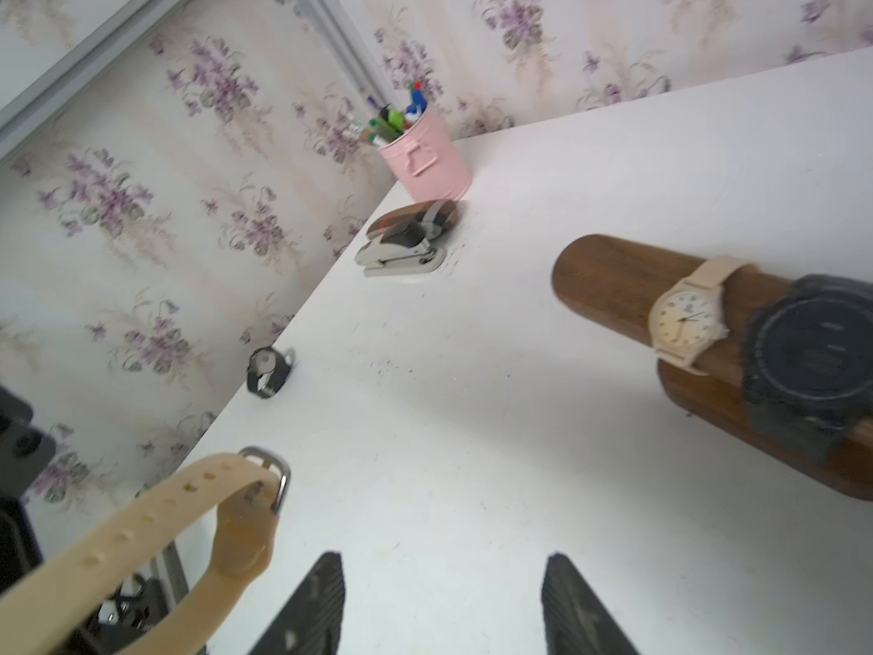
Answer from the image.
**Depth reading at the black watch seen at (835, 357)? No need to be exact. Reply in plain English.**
Roughly 0.16 m from the viewpoint.

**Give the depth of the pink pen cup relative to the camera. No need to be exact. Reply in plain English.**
Roughly 0.56 m.

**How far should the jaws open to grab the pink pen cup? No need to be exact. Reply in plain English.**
Probably around 0.08 m.

